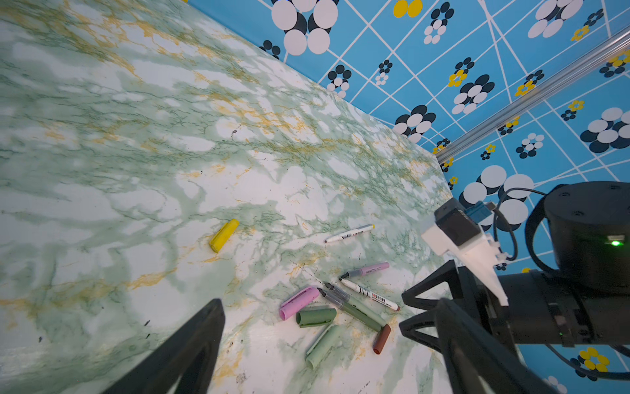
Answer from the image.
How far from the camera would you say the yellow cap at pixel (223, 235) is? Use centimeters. Depth: 25.7 cm.
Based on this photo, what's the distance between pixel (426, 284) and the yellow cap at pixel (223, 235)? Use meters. It's about 0.248 m.
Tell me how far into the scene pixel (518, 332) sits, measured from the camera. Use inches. Maybe 7.9 in.
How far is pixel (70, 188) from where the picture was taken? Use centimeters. 20.4 cm from the camera.
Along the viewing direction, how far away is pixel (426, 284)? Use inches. 10.5 in from the camera.
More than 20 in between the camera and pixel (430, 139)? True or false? true
